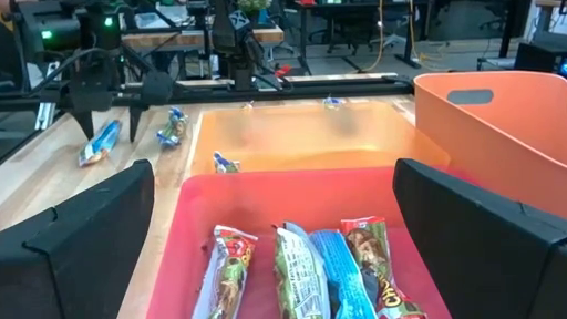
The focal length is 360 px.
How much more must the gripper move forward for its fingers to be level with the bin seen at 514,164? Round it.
5 inches
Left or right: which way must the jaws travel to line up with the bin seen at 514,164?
Right
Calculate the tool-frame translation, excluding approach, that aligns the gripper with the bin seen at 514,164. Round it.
Right: 7 inches, down: 3 inches
